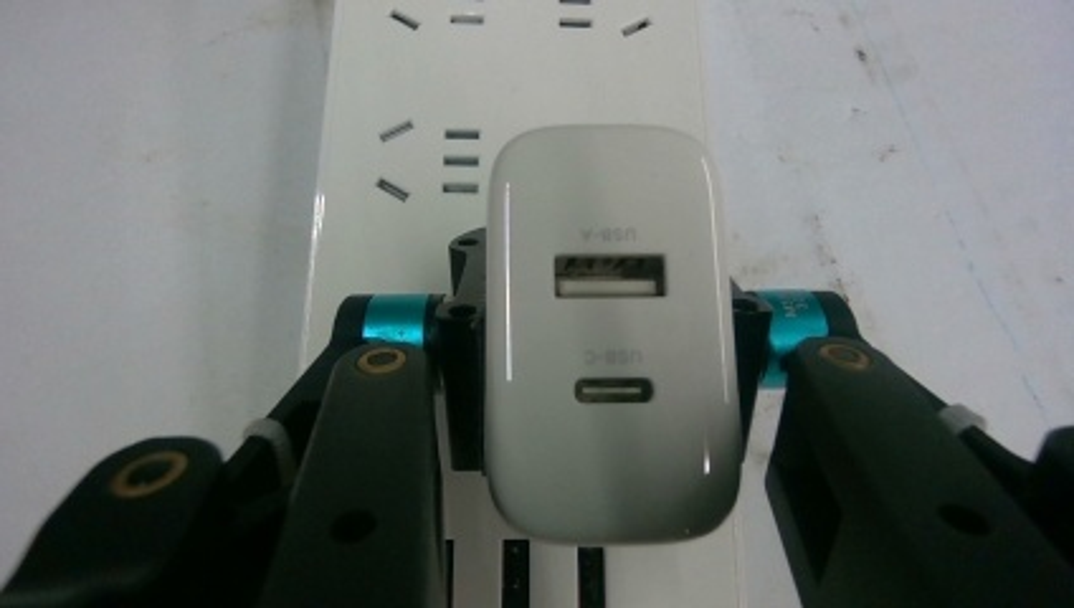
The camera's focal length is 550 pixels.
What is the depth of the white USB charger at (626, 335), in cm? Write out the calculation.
Physical size ≈ 2.9 cm
Edge pixels: (485, 335), (733, 335)
Size in pixels = 733 - 485 = 248 px
Distance = focal length × physical size / size in pixels = 550 × 2.9 / 248 = 6.4 cm
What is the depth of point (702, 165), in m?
0.065
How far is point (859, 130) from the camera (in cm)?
15.9
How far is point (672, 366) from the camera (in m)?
0.061
